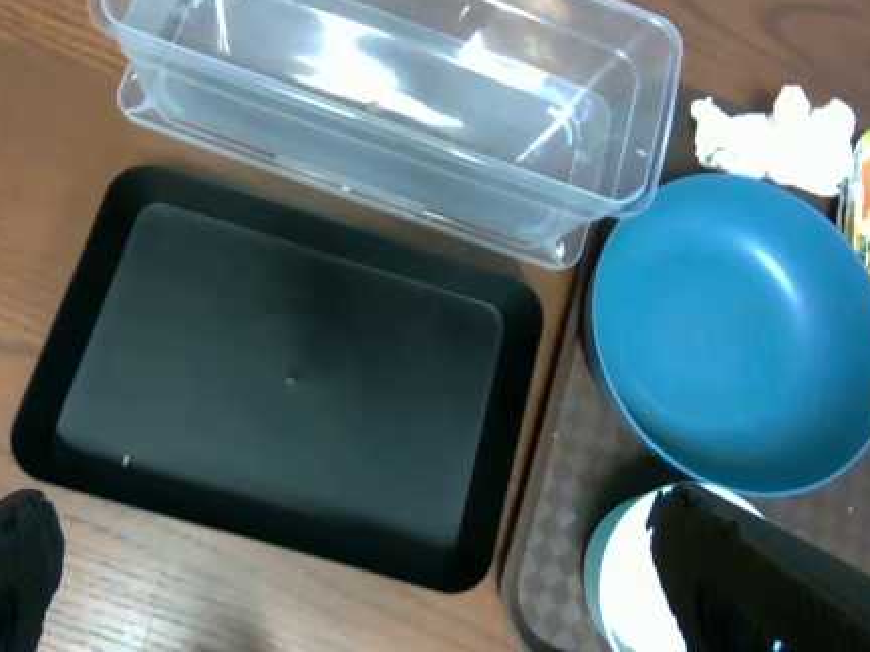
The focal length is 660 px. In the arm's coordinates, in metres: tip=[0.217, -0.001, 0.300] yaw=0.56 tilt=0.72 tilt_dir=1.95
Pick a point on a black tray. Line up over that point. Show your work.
Black tray: at (280, 383)
Going straight down, the gripper lands at: (268, 470)
Error right in the image ≈ 0.006 m
Error up in the image ≈ 0.052 m
Image right, in the arm's axes = (cos(yaw), sin(yaw)) = (cos(0.56), sin(0.56)) = (0.847, 0.531)
Image up, in the arm's axes = (-sin(yaw), cos(yaw)) = (-0.531, 0.847)
Move = error right × image right + error up × image up = 0.006 × (0.847, 0.531) + 0.052 × (-0.531, 0.847) = (-0.023, 0.047) m
New position = tip + move = (0.217, -0.001) + (-0.023, 0.047) = (0.194, 0.046) m
Length of the move = √((-0.023)² + 0.047²) = 0.052 m
Lined up before moving (within 0.02 m)? 0.052 ≥ 0.02, so no
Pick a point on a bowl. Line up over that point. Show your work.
Bowl: at (738, 318)
Going straight down, the gripper lands at: (268, 470)
Error right in the image ≈ 0.315 m
Error up in the image ≈ 0.100 m
Image right, in the arm's axes = (cos(yaw), sin(yaw)) = (cos(0.56), sin(0.56)) = (0.847, 0.531)
Image up, in the arm's axes = (-sin(yaw), cos(yaw)) = (-0.531, 0.847)
Move = error right × image right + error up × image up = 0.315 × (0.847, 0.531) + 0.100 × (-0.531, 0.847) = (0.214, 0.252) m
New position = tip + move = (0.217, -0.001) + (0.214, 0.252) = (0.431, 0.251) m
Length of the move = √(0.214² + 0.252²) = 0.331 m
Lined up before moving (within 0.02 m)? 0.331 ≥ 0.02, so no
